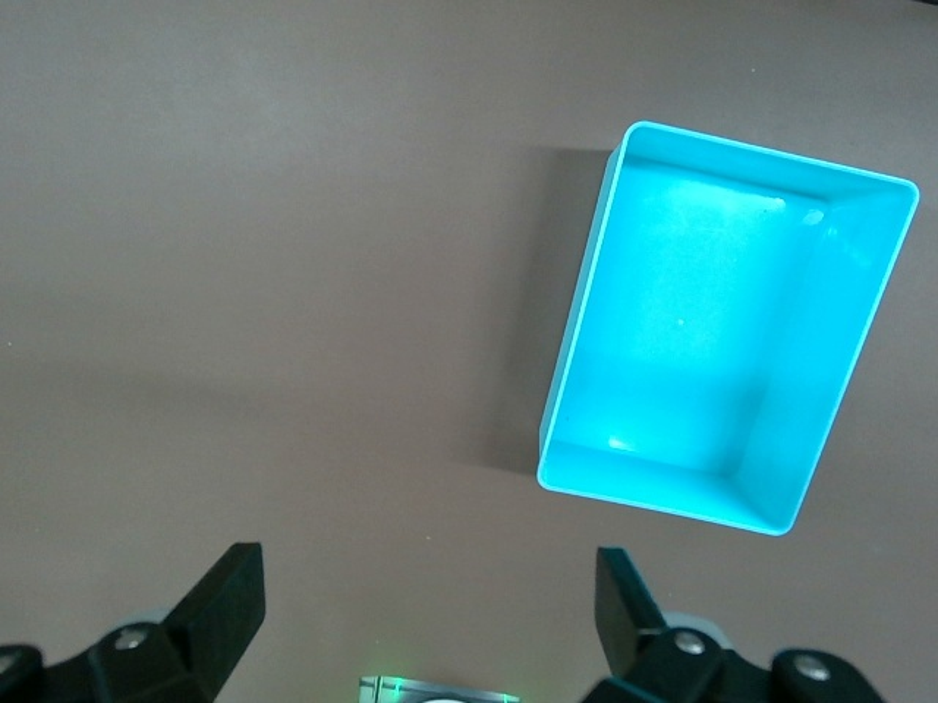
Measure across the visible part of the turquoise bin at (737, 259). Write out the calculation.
Real size ≈ 32.1 cm
Opposite edges: (678, 514), (770, 149)
Size in pixels = sqrt((770 - 678)^2 + (514 - 149)^2) = 376 px
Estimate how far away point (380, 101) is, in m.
0.53
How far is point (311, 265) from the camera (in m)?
0.57
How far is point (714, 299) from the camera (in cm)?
56.6
